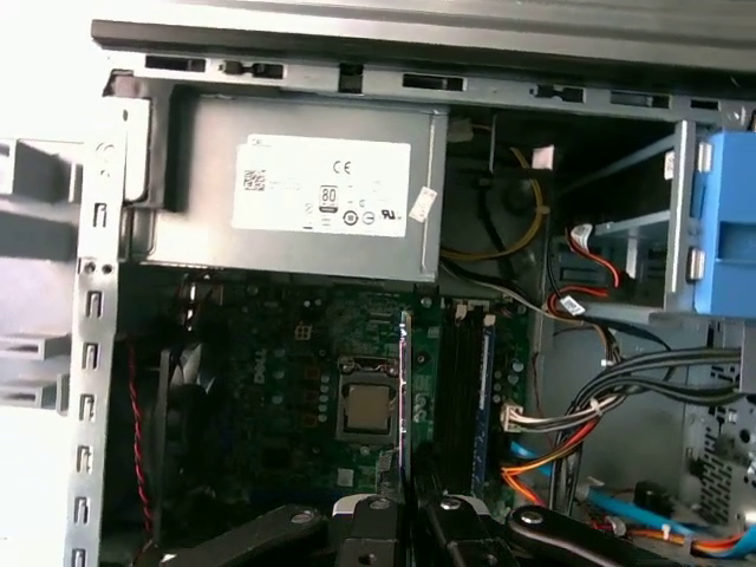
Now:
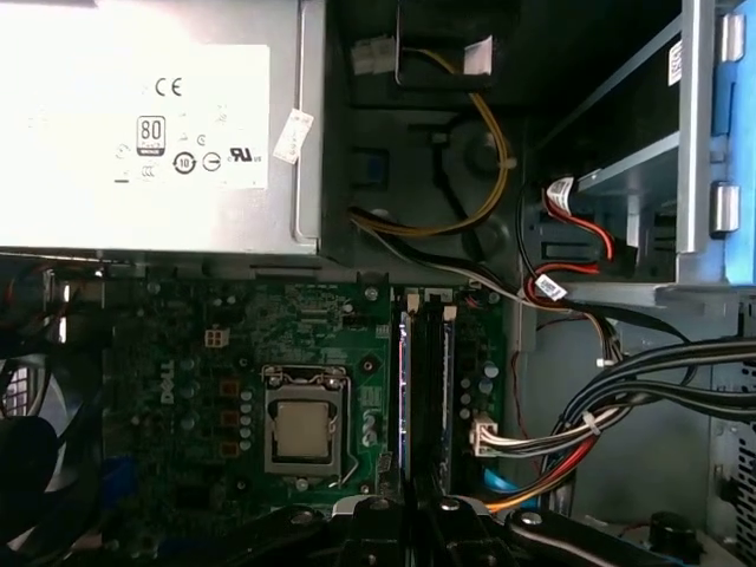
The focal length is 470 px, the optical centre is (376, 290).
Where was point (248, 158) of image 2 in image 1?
[393, 217]
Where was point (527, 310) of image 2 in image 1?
[547, 320]
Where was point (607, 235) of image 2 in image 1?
[615, 269]
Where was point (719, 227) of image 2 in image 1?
[692, 276]
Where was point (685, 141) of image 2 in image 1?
[673, 218]
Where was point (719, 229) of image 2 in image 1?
[692, 278]
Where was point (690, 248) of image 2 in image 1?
[673, 289]
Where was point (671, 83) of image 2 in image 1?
[666, 178]
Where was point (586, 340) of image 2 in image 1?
[590, 345]
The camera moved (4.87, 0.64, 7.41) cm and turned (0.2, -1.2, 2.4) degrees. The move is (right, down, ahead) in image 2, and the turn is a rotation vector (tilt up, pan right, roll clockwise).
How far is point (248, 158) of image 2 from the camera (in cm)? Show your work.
Match in image 1: (393, 217)
Lens distortion: small
Corrected for the turn = (393, 217) rotated by (-0.2, 1.2, -2.4) degrees = (400, 218)
Parallax in x = 400 - 248 = 152 px
Pixels from centre = 400 - 376 = 24 px
Depth = (focal length · move right - pixels from centre · move ahead) / parallax = (470 · 4.87 - 24 · 7.41) / 152 = (2288.9 - 177.84) / 152 = 2111.06 / 152 = 13.9 cm
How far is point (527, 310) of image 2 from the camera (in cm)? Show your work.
Match in image 1: (547, 320)
Lens distortion: small
Corrected for the turn = (547, 320) rotated by (-0.2, 1.2, -2.4) degrees = (559, 314)
Parallax in x = 559 - 527 = 32 px
Pixels from centre = 559 - 376 = 183 px
Depth = (focal length · move right - pixels from centre · move ahead) / parallax = (470 · 4.87 - 183 · 7.41) / 32 = (2288.9 - 1356.03) / 32 = 932.87 / 32 = 29.2 cm
